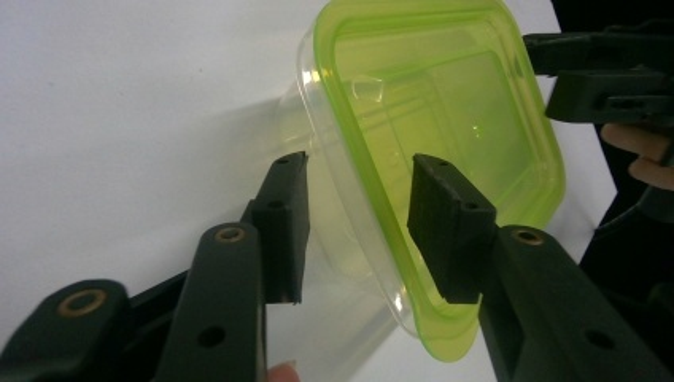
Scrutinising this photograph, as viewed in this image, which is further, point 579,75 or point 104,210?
point 579,75

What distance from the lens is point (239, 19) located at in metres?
0.13

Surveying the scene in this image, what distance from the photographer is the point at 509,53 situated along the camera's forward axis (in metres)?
0.18

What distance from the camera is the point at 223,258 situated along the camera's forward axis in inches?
2.55

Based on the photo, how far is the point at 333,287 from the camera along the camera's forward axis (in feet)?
0.46

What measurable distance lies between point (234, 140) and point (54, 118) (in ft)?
0.17

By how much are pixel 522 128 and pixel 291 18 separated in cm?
13.3

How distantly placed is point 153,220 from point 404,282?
2.96 inches

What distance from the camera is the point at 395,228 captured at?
0.297 ft

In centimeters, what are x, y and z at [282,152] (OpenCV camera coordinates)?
(-2.2, -1.5, 13.5)

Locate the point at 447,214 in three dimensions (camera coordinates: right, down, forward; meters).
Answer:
(0.025, 0.005, 0.078)

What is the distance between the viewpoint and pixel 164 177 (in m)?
0.11

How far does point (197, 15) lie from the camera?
12.2cm

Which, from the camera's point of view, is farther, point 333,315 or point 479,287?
point 333,315

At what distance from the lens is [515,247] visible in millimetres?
68

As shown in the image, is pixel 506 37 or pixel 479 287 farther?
pixel 506 37

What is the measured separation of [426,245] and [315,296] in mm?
59
